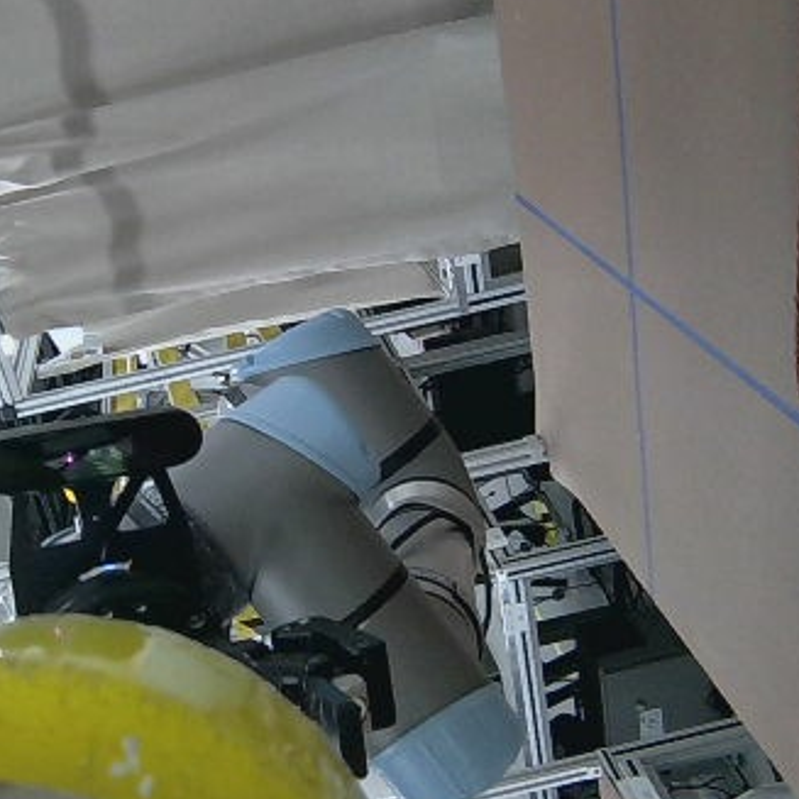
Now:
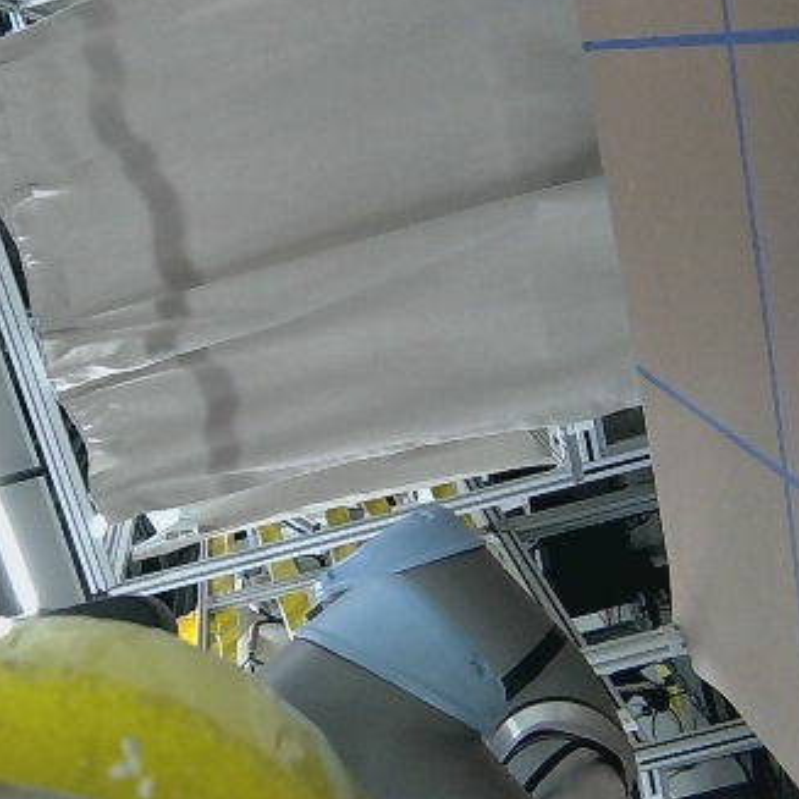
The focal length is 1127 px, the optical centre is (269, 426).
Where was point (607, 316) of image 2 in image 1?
[498, 152]
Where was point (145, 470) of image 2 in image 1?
[50, 288]
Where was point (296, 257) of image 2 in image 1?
[202, 81]
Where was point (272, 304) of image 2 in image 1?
[177, 127]
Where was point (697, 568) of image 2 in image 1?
[558, 381]
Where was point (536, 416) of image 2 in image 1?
[427, 248]
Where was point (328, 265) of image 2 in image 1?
[233, 89]
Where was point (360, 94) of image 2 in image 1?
out of view
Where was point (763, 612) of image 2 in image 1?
[609, 415]
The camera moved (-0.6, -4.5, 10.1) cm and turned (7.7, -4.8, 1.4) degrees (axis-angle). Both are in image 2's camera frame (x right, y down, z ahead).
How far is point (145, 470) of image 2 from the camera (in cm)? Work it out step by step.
Match in image 1: (50, 288)
Lens distortion: small
Without the rotation = (50, 288) rotated by (-7.7, 4.8, -1.4) degrees = (147, 445)
Shift in y = 445 - 470 = -25 px
Pixels from centre = 445 - 426 = 19 px
Depth = (focal length * move down - pixels from centre * move ahead) / shift = (1127 * (-4.5) - 19 * 10.1) / (-25) = (-5071.5 - 191.9) / (-25) = -5263.4 / (-25) = 210.5 cm
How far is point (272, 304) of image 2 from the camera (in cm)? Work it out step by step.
Match in image 1: (177, 127)
Lens distortion: small
Without the rotation = (177, 127) rotated by (-7.7, 4.8, -1.4) degrees = (268, 286)
Shift in y = 286 - 304 = -18 px
Pixels from centre = 286 - 426 = -140 px
Depth = (focal length * move down - pixels from centre * move ahead) / shift = (1127 * (-4.5) - (-140) * 10.1) / (-18) = (-5071.5 - (-1414)) / (-18) = -3657.5 / (-18) = 203.2 cm
